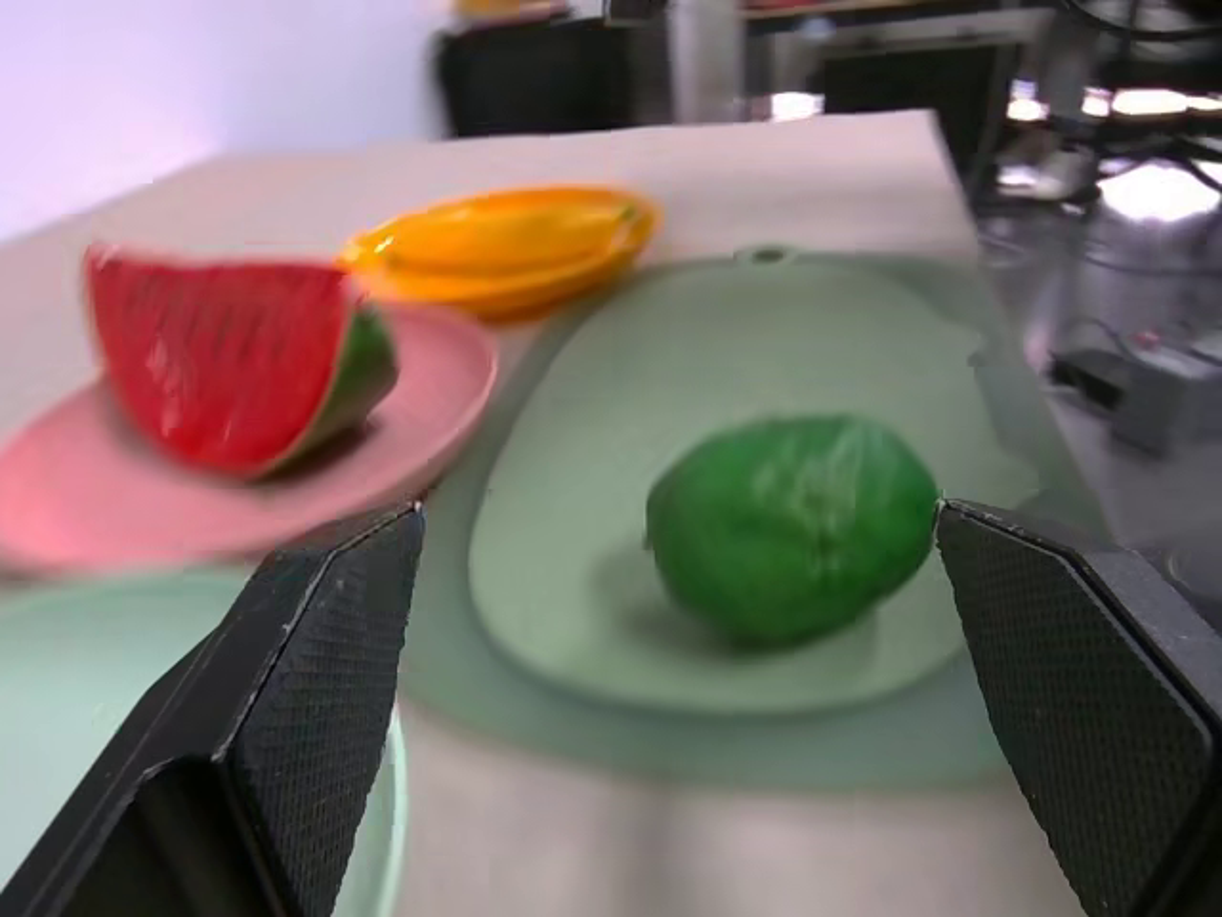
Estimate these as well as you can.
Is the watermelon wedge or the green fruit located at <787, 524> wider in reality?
The watermelon wedge

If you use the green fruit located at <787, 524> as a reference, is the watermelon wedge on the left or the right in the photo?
Left

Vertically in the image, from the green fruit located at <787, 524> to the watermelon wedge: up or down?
Up

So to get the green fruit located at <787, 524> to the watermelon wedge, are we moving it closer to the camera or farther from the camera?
Farther

